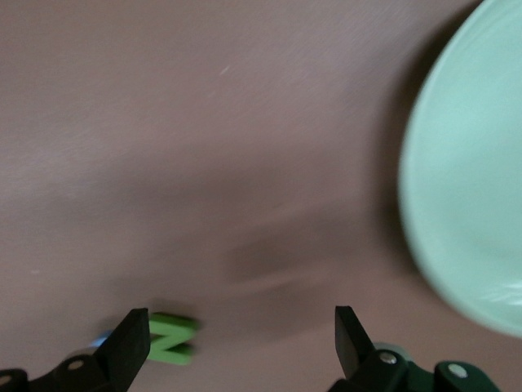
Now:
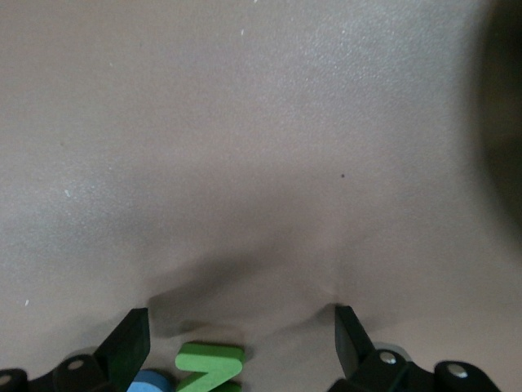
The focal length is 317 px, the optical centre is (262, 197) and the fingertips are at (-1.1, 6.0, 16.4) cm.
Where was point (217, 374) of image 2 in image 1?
[174, 337]
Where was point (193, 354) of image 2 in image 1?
[159, 322]
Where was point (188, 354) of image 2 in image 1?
[154, 321]
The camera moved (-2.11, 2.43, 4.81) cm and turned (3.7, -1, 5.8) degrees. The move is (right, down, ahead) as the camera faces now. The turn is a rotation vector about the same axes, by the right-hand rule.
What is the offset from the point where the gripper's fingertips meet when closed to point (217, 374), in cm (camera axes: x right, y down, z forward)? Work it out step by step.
Match in image 1: (174, 337)
Lens distortion: small
Corrected for the turn = (174, 337) rotated by (-3.7, 1, -5.8) degrees = (193, 370)
Shift in x = 193 - 217 = -24 px
Pixels from centre = 193 - 262 = -69 px
Depth = (focal length * move right - pixels from centre * move ahead) / shift = (317 * (-2.11) - (-69) * 4.81) / (-24) = (-668.87 - (-331.89)) / (-24) = -336.98 / (-24) = 14.0 cm
Right of the camera = (x - centre x) * depth / focal length = (217 - 262) * 14.0 / 317 = -2.0 cm
Down from the camera = (y - centre y) * depth / focal length = (374 - 197) * 14.0 / 317 = 7.8 cm
From the fingertips = (right, down, depth) - fingertips = (-2.0, 7.8, 14.0) - (-1.1, 6.0, 16.4) = (-0.9, 1.8, -2.4) cm
Between the fingers? maybe
